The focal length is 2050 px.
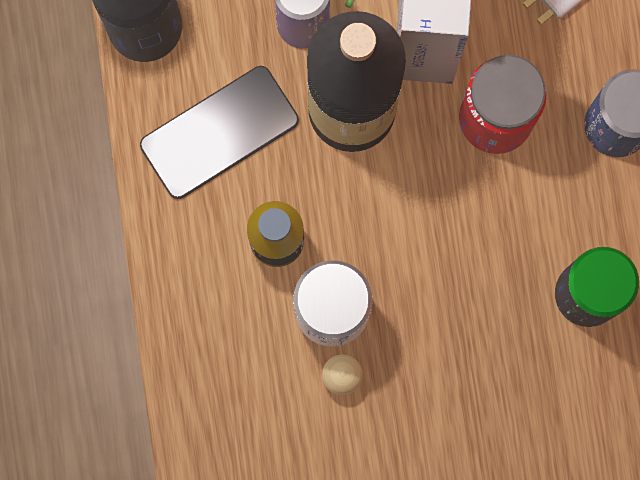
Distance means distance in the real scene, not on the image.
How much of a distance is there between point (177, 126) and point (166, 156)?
3.2 cm

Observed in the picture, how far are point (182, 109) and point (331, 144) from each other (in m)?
0.154

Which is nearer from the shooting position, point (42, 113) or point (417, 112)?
point (417, 112)

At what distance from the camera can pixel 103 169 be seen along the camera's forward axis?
8.845ft

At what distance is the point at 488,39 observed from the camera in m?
2.062

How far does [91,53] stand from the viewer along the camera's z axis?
8.908 ft

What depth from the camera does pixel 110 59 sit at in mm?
2059

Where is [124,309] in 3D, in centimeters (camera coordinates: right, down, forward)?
(-25.5, 9.1, 267.3)

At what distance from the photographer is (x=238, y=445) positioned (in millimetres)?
2011

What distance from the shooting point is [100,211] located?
105.87 inches

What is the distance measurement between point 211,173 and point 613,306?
422 millimetres

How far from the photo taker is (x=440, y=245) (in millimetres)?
2036

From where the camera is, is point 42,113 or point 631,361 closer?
point 631,361

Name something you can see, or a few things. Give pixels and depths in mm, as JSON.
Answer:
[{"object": "jar", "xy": [502, 104], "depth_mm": 1911}, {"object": "can", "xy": [332, 303], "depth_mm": 1918}]

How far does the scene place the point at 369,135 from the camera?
1970mm

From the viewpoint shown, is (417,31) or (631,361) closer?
(417,31)

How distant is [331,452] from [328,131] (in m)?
0.315

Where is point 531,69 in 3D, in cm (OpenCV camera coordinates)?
(19.8, -15.9, 191.6)
